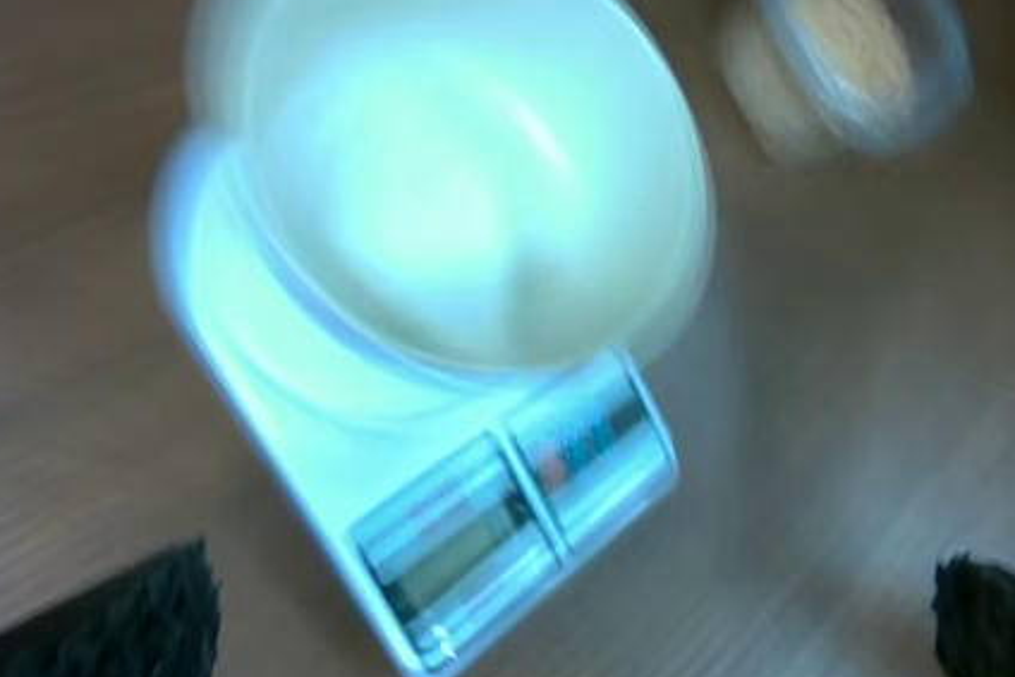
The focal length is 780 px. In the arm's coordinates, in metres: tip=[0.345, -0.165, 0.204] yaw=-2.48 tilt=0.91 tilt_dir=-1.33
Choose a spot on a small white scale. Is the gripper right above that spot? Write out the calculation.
Small white scale: at (463, 479)
Going straight down, the gripper lands at: (300, 590)
Gap right in the image ≈ 0.051 m
Gap up in the image ≈ 0.041 m
Image right, in the arm's axes = (cos(yaw), sin(yaw)) = (cos(-2.48), sin(-2.48)) = (-0.789, -0.614)
Image up, in the arm's axes = (-sin(yaw), cos(yaw)) = (0.614, -0.789)
Move = gap right * image right + gap up * image up = 0.051 * (-0.789, -0.614) + 0.041 * (0.614, -0.789) = (-0.015, -0.064) m
Goal = tip + move = (0.345, -0.165) + (-0.015, -0.064) = (0.330, -0.229) m
Distance to move = sqrt((-0.015)^2 + (-0.064)^2) = 0.066 m
Lined up (within 0.02 m)? 0.066 >= 0.02, so no
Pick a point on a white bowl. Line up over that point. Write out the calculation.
White bowl: at (432, 72)
Going straight down, the gripper lands at: (300, 590)
Gap right in the image ≈ 0.017 m
Gap up in the image ≈ 0.194 m
Image right, in the arm's axes = (cos(yaw), sin(yaw)) = (cos(-2.48), sin(-2.48)) = (-0.789, -0.614)
Image up, in the arm's axes = (-sin(yaw), cos(yaw)) = (0.614, -0.789)
Move = gap right * image right + gap up * image up = 0.017 * (-0.789, -0.614) + 0.194 * (0.614, -0.789) = (0.106, -0.164) m
Goal = tip + move = (0.345, -0.165) + (0.106, -0.164) = (0.451, -0.329) m
Distance to move = sqrt(0.106^2 + (-0.164)^2) = 0.195 m
Lined up to begin with (within 0.02 m)? 0.195 >= 0.02, so no
